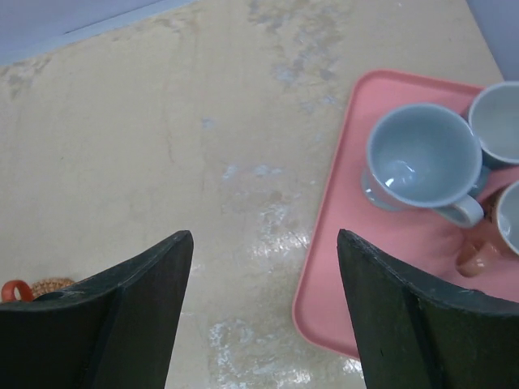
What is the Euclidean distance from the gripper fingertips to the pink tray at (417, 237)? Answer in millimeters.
238 millimeters
